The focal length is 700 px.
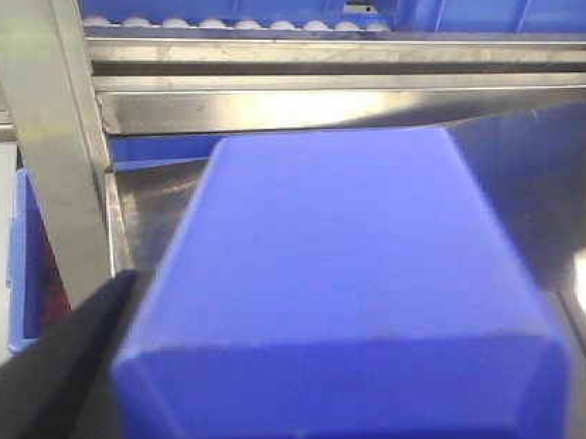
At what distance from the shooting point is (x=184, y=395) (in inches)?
2.66

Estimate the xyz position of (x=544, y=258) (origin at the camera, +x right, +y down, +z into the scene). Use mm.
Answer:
(185, 29, 511)

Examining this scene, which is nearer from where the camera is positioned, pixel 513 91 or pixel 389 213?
pixel 389 213

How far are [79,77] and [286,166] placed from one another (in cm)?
44.8

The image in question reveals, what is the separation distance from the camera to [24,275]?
0.90 metres

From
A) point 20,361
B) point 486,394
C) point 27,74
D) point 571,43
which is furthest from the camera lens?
point 571,43

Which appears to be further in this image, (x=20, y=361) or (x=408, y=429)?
(x=20, y=361)

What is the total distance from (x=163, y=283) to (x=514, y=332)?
38mm

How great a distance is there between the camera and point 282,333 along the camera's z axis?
0.227 ft

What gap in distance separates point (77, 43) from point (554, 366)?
1.614ft

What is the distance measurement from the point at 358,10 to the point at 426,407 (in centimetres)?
71.2

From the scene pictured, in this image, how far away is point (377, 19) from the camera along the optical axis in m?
0.71

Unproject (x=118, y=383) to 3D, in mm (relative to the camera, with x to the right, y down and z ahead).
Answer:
(-17, 16, 69)

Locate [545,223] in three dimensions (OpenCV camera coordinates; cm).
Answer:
(19.8, 0.3, 54.1)

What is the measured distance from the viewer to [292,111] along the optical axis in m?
0.61

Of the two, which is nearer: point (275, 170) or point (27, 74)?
point (275, 170)

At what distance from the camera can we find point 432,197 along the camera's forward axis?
0.09 m

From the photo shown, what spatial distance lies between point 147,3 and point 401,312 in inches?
23.81

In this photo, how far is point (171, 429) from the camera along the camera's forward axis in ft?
0.22

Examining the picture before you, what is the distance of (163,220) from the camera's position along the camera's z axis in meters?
0.54

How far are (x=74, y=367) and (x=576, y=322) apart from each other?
66mm

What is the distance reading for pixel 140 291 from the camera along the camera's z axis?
0.360ft

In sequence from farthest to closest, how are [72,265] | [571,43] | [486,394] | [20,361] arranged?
[571,43]
[72,265]
[20,361]
[486,394]
